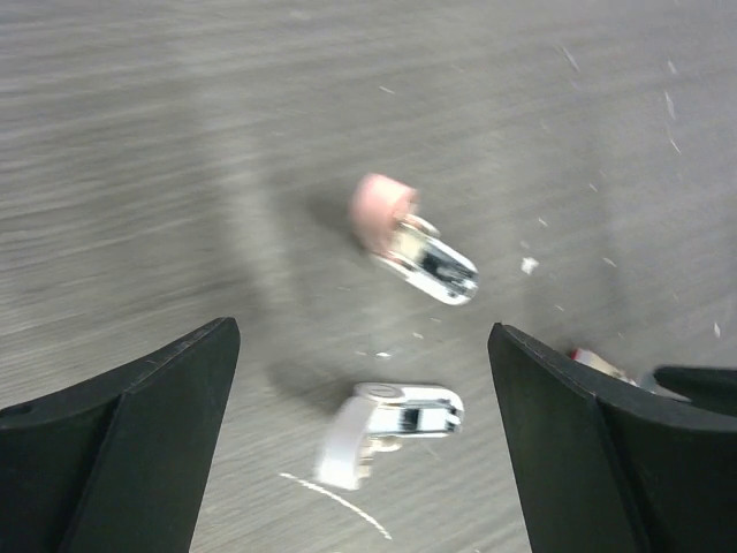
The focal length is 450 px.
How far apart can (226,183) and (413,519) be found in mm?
212

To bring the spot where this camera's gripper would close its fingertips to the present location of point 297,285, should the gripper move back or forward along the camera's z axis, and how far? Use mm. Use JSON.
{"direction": "forward", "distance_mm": 75}

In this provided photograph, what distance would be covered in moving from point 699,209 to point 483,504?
25.4 centimetres

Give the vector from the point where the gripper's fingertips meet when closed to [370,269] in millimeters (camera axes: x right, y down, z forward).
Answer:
(3, -22, 87)

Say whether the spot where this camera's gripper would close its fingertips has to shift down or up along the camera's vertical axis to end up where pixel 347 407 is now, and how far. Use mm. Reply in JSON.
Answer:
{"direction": "down", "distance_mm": 42}

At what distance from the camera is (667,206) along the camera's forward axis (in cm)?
30.6

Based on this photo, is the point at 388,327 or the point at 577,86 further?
the point at 577,86

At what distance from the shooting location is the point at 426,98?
0.239 metres

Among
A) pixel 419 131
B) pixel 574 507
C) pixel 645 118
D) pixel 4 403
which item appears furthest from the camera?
pixel 645 118

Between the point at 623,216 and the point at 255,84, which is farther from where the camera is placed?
the point at 623,216

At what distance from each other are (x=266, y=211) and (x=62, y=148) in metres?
0.087

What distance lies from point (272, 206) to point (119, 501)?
0.156 metres

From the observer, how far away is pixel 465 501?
10.70 inches

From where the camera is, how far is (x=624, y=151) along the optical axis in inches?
11.35

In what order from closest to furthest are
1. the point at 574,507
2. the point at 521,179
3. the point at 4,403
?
the point at 574,507 < the point at 4,403 < the point at 521,179

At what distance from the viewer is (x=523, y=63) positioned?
25.7 centimetres

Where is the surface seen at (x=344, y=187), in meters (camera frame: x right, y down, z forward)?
(-0.012, -0.046, 0.228)

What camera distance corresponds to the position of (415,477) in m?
0.258

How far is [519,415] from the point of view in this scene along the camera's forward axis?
0.391 ft

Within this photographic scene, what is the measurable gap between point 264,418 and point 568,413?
0.169 m

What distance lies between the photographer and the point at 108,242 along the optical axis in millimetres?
195

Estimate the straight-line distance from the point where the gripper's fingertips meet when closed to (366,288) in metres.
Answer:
0.088

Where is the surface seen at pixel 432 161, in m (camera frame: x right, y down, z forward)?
(0.034, -0.063, 0.243)

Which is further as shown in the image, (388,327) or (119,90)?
(388,327)

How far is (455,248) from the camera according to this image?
25.2 centimetres

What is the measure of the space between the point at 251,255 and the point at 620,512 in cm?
18.0

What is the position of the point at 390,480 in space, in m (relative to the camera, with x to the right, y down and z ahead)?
(0.012, 0.114, 0.253)
